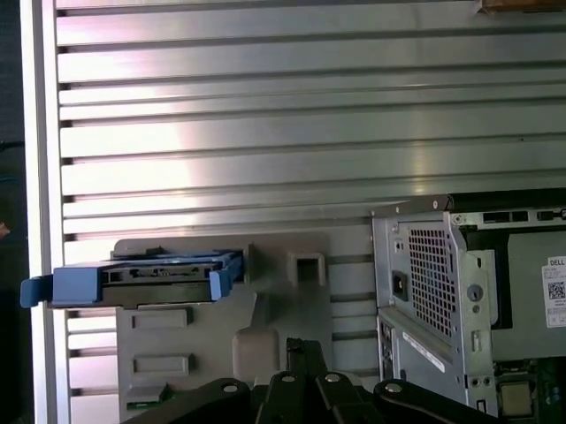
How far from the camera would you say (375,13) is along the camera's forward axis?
374mm

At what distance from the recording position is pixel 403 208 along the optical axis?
267mm

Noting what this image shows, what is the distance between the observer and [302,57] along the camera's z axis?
37.1 centimetres

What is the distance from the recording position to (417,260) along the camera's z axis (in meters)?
0.284

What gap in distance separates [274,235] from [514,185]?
10.38 inches

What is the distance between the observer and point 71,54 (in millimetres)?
367

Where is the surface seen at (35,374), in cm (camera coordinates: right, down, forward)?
(-25.3, 16.3, 35.3)

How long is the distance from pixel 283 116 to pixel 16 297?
4.091 ft

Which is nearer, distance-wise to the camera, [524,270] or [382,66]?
[524,270]

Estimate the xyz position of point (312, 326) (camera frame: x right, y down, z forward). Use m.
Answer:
(0.030, 0.113, 0.357)

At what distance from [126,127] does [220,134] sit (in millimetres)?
99

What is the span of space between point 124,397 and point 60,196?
0.698 ft

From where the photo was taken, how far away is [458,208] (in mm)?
198

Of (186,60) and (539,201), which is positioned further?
(186,60)

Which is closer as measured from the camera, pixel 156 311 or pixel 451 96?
pixel 156 311

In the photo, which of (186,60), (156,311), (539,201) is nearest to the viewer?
(539,201)

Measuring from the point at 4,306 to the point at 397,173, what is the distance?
135.4 centimetres

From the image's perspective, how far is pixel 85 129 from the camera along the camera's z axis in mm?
365

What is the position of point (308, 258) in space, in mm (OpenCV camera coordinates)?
(23, 39, 320)

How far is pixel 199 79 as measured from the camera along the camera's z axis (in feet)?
1.210

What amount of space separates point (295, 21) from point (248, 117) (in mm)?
116

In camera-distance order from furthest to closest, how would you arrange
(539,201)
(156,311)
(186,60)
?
(186,60)
(156,311)
(539,201)

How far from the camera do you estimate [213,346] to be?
352 mm
